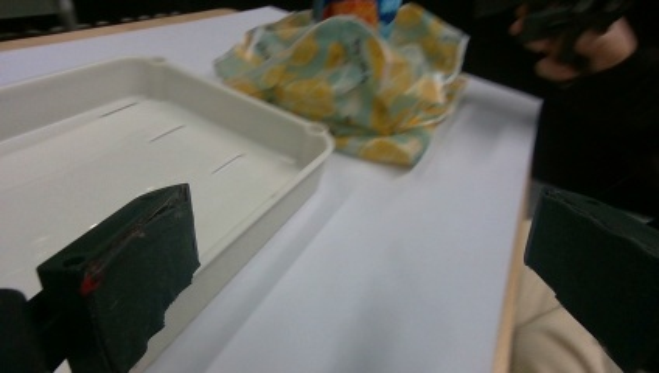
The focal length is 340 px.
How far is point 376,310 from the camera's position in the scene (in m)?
0.19

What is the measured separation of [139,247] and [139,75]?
28.9 cm

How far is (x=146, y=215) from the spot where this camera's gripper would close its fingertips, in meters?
0.07

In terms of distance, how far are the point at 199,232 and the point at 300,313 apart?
81mm

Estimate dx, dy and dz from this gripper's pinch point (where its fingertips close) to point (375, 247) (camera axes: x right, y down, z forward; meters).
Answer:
(0.021, 0.033, 0.110)

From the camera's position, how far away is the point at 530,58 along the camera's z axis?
53.9 cm

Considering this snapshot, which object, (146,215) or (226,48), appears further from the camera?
(226,48)

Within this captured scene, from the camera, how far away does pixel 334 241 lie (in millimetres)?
221

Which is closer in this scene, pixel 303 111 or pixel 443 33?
pixel 303 111

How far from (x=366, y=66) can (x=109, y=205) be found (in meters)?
0.20

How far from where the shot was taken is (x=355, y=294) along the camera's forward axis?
19.3 cm

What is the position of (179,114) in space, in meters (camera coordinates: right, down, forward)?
(-0.134, -0.065, 0.299)

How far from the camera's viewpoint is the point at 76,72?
0.26m

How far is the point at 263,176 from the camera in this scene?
0.845 feet

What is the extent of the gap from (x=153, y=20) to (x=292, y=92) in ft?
1.35

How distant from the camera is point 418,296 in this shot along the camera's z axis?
0.20 metres

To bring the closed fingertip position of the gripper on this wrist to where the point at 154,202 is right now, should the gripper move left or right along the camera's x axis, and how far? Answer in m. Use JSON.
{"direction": "left", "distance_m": 0.047}

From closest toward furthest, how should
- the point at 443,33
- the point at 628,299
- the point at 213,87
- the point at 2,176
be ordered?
the point at 628,299
the point at 2,176
the point at 213,87
the point at 443,33

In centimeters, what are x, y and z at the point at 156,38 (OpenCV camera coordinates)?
(-22.6, -19.4, 43.7)

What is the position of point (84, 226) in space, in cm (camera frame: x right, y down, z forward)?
(-14.3, 2.3, 19.6)

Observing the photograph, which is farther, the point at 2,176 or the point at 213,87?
the point at 213,87

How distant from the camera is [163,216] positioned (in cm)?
7.2

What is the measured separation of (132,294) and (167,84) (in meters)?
0.28

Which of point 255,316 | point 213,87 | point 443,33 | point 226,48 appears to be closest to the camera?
point 255,316

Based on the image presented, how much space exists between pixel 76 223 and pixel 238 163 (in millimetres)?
110

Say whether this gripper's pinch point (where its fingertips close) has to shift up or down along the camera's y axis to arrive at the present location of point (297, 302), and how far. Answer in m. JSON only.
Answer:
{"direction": "down", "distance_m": 0.055}

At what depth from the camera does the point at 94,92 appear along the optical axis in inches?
10.73
